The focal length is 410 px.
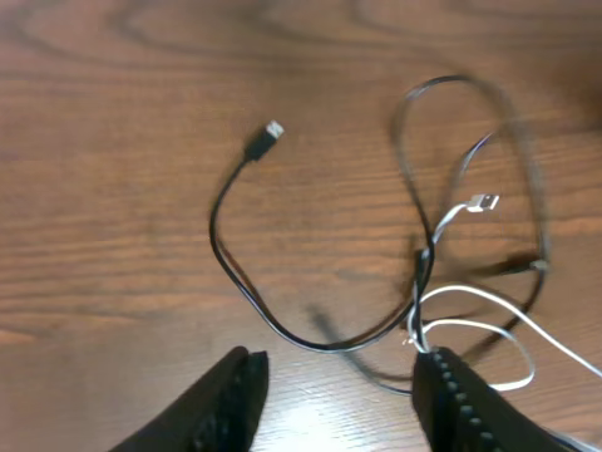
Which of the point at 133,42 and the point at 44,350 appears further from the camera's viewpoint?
the point at 133,42

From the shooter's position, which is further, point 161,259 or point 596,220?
point 596,220

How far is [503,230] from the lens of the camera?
1.195 feet

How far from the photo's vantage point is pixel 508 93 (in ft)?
1.23

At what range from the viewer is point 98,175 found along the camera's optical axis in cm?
34.9

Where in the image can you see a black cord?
[225, 263]

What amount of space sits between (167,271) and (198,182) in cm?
7.8

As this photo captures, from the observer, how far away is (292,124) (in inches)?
14.23

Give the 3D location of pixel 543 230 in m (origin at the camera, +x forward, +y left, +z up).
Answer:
(0.367, -0.231, -0.004)

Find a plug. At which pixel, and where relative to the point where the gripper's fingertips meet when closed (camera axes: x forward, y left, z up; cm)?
(271, 133), offset (26.0, 3.3, 11.3)

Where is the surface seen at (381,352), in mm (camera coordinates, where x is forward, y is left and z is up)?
(350, -71, -110)

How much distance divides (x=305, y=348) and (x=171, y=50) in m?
0.28

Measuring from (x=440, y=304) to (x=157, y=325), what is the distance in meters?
0.24

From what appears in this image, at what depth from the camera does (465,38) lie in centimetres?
37.8

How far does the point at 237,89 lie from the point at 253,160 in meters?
0.06

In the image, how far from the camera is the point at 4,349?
33.5 cm

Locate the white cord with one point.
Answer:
(488, 327)

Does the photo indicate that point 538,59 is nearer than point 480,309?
No

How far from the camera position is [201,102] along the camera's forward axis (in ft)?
1.18

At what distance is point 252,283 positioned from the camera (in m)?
0.35
